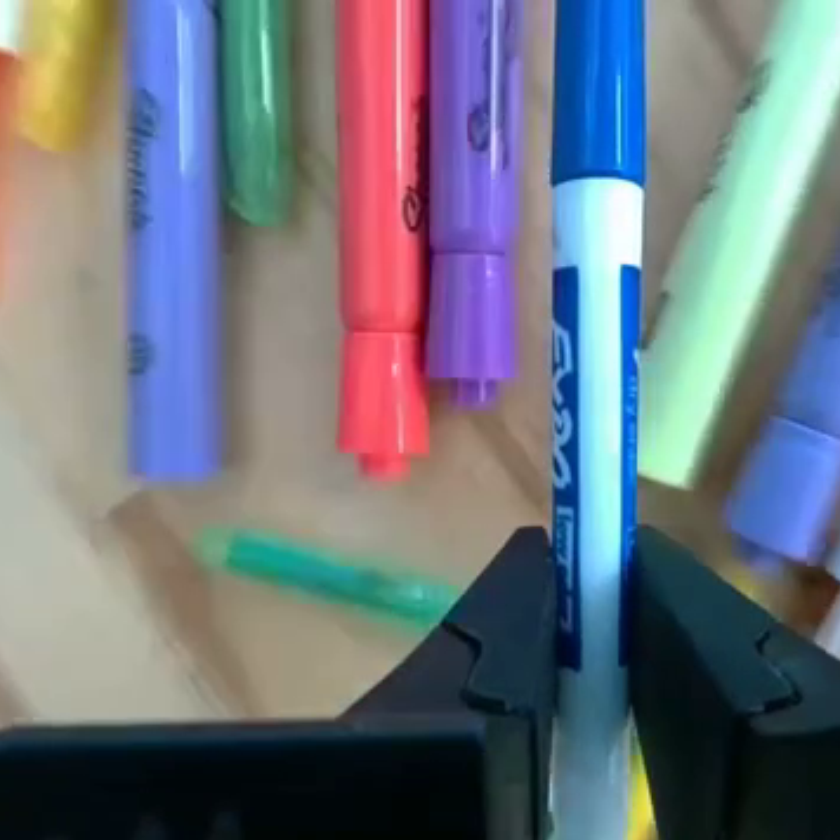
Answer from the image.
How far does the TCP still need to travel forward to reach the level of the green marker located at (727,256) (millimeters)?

around 43 millimeters

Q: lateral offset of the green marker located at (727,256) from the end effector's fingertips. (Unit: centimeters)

right 3 centimeters

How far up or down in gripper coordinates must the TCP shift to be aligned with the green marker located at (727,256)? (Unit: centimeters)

up 4 centimeters

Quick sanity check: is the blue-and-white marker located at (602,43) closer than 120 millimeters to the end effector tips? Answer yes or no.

yes

